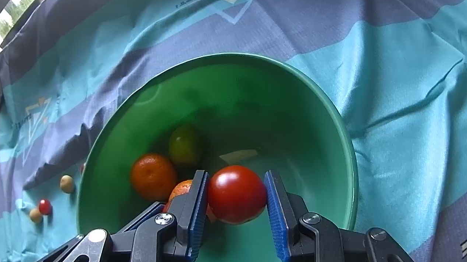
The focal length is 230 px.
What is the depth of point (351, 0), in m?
0.280
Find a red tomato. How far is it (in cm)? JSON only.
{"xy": [237, 195], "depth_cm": 10.7}
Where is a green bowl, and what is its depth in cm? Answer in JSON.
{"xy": [261, 117], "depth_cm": 20.3}
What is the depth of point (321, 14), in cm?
28.4
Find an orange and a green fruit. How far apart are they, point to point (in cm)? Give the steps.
Orange: pixel (153, 177), depth ≈ 18.6 cm
Green fruit: pixel (186, 144), depth ≈ 20.5 cm
Offset in the image plane ≈ 3.9 cm
Depth offset = 20.5 - 18.6 = 1.9 cm
Distance = sqrt(offset in the image plane^2 + depth offset^2) = sqrt(3.9^2 + 1.9^2) = 4.3 cm
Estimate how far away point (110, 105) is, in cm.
26.7
